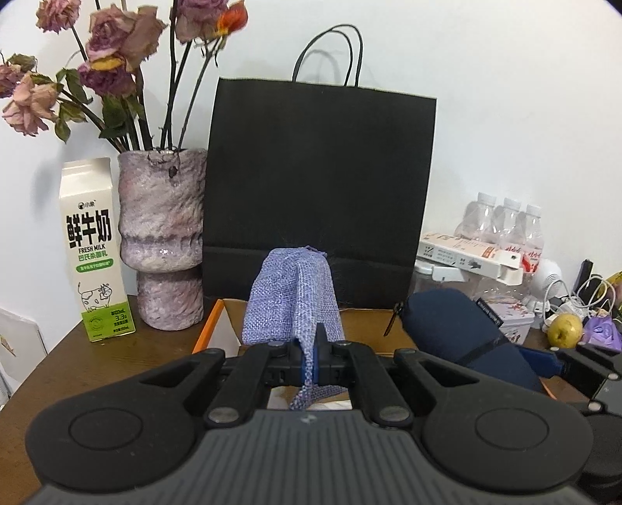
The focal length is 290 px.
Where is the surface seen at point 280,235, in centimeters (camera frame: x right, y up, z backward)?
(-3.3, 2.6, -32.8)

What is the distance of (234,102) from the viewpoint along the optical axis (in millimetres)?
281

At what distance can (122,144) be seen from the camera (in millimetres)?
285

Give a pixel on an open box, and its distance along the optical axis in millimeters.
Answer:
[215, 322], 286 millimeters

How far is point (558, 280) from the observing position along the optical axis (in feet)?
1.310

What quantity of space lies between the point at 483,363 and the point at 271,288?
0.445ft

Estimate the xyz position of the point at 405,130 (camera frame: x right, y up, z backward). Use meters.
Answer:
(0.105, 0.141, -0.284)

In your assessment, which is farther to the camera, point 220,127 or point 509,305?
point 509,305

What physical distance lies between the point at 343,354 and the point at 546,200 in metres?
0.586

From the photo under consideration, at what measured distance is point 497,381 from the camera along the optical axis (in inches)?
2.53

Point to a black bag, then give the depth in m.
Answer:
(319, 174), 0.307 m

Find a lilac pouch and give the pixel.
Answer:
[293, 298]

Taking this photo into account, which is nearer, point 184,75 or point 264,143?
point 264,143

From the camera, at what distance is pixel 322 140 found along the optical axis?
29.6cm

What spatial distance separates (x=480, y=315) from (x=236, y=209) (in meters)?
0.265

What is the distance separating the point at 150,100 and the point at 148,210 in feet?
0.721

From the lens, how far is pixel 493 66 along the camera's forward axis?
1.142ft

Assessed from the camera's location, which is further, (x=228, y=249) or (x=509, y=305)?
(x=509, y=305)

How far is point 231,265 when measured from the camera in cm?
33.4

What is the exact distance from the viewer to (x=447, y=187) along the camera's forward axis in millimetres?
425
